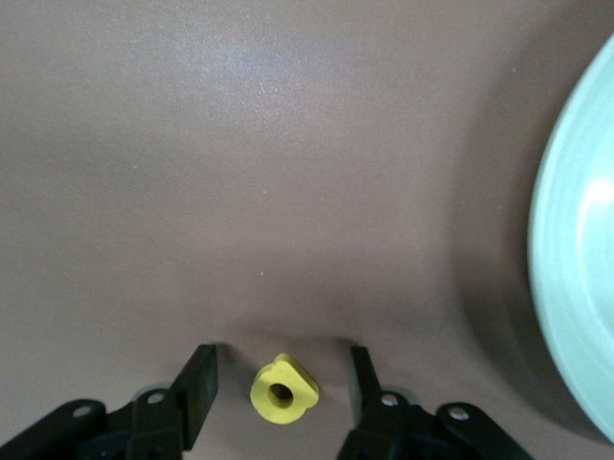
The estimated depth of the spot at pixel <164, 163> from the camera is 151 millimetres.
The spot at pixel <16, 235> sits 159 millimetres from the camera.
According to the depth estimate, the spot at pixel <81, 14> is 146 millimetres from the camera.
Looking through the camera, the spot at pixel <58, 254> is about 159 millimetres away.
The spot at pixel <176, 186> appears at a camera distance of 152 millimetres.
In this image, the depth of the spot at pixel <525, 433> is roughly 152 millimetres.
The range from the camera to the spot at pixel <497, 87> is 138 millimetres.
